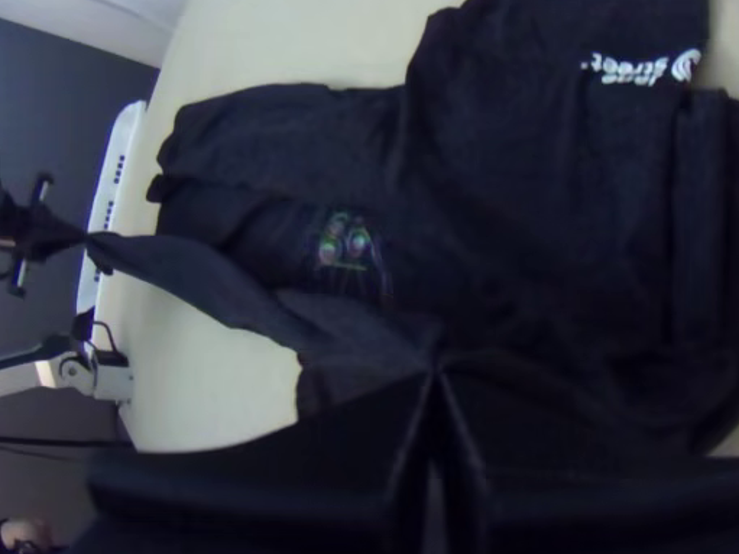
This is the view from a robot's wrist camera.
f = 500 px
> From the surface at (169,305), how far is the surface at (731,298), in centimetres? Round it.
58 cm.
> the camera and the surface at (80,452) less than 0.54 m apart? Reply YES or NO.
NO.
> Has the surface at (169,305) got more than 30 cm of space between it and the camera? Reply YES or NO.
YES.
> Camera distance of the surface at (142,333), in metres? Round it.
0.67 m.
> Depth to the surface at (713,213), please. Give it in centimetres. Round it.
14 cm.
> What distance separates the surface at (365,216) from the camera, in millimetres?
303 mm.
